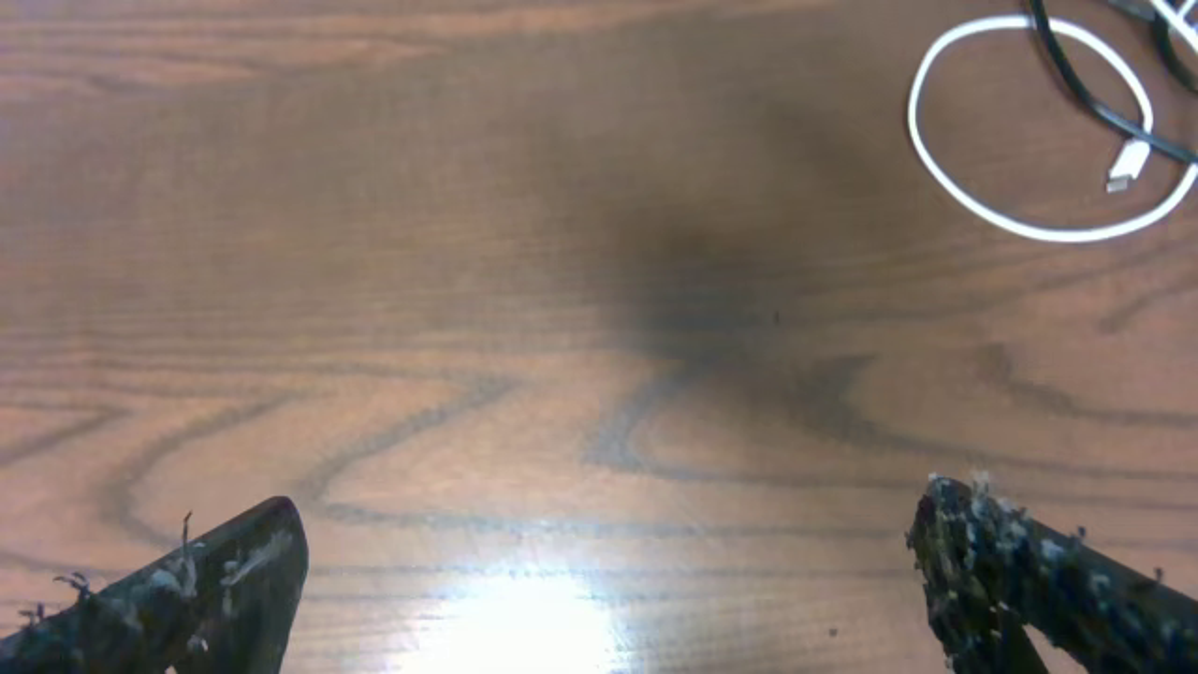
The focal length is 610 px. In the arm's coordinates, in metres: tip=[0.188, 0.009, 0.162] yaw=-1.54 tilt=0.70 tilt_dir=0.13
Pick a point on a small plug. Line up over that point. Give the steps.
Small plug: pixel (1127, 169)
Going straight down, the gripper lands at: (627, 522)
Gap right in the picture ≈ 0.228 m
Gap up in the picture ≈ 0.154 m
Picture right, in the arm's axes = (cos(yaw), sin(yaw)) = (cos(-1.54), sin(-1.54)) = (0.031, -1.000)
Picture up, in the arm's axes = (-sin(yaw), cos(yaw)) = (1.000, 0.031)
Move = gap right × picture right + gap up × picture up = 0.228 × (0.031, -1.000) + 0.154 × (1.000, 0.031) = (0.161, -0.223) m
Target = tip + move = (0.188, 0.009) + (0.161, -0.223) = (0.349, -0.214) m
Length of the move = √(0.161² + (-0.223)²) = 0.275 m
Lined up before the move (within 0.02 m)? 0.275 ≥ 0.02, so no
